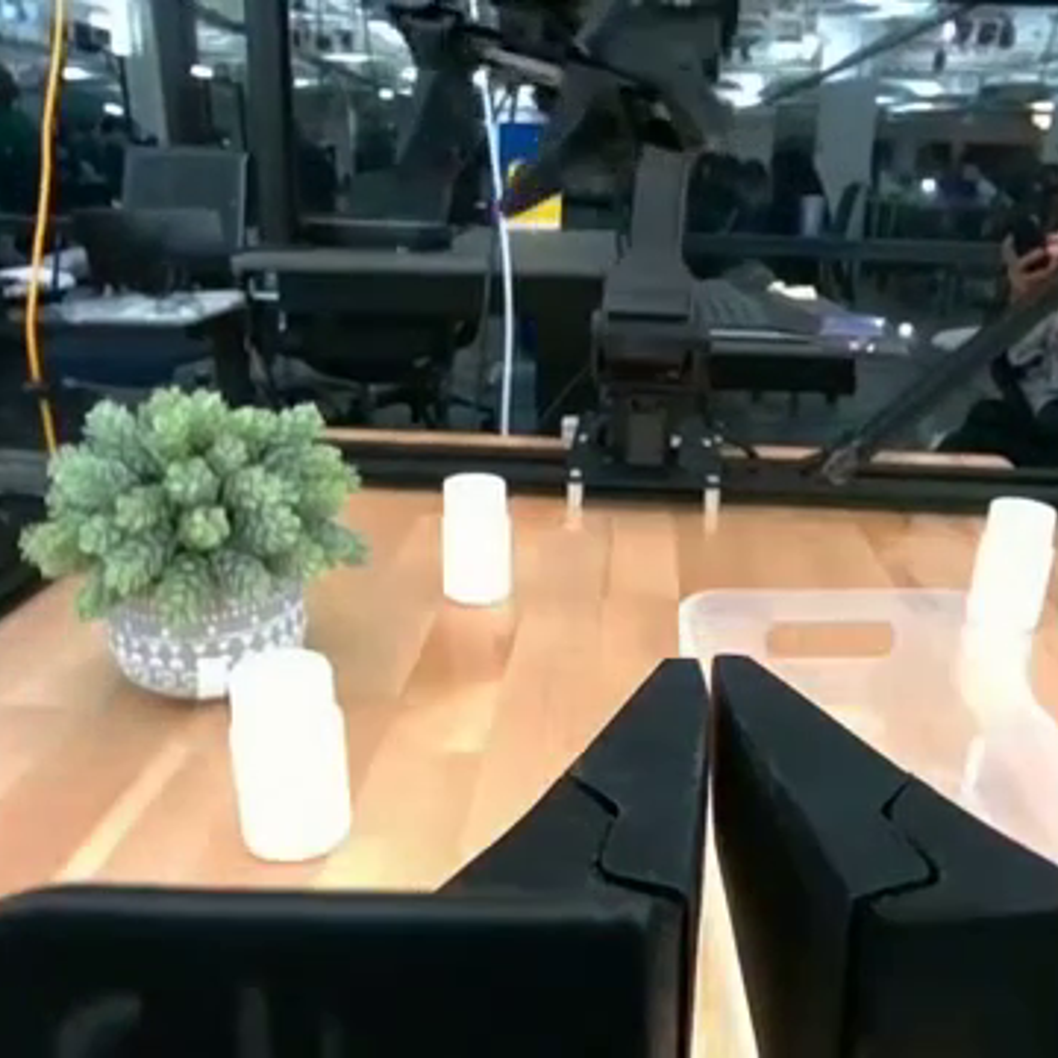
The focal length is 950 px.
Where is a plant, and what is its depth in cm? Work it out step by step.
Pixel: (204, 486)
Edge pixels: (48, 508), (339, 508)
Apparent size = 339 - 48 = 291 px
Actual size ≈ 12.8 cm
Distance from the camera = focal length * actual size / apparent size = 950 * 12.8 / 291 = 41.8 cm
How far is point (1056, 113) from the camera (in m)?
3.38
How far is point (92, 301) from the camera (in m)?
2.28
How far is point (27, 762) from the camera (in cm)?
41.8
